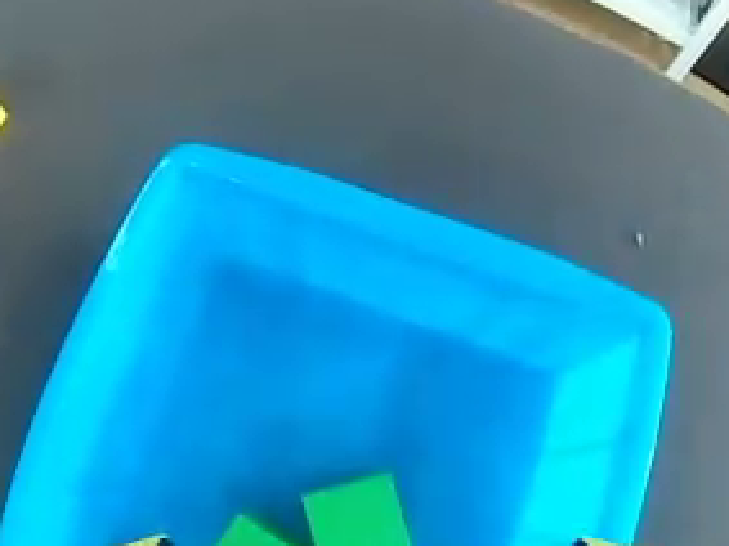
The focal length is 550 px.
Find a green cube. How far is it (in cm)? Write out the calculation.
Position in the image: (356, 516)
Opposite edges: (312, 539), (404, 513)
Span in pixels = √((404 - 312)² + (539 - 513)²) = 96 px
True span ≈ 3.0 cm
Depth = focal length · true span / span in pixels = 550 · 3.0 / 96 = 17.2 cm
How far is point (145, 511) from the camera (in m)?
0.187
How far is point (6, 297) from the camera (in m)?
0.206
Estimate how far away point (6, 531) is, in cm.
12.1
